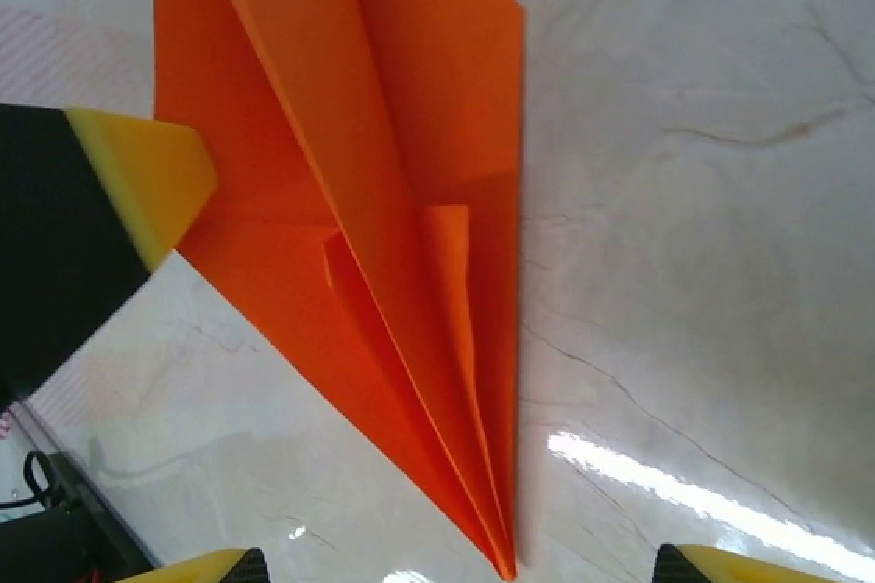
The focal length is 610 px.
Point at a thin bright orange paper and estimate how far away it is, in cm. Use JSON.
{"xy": [351, 95], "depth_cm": 14.0}
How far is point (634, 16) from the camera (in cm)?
11.7
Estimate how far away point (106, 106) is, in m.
0.327
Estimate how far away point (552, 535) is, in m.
0.148
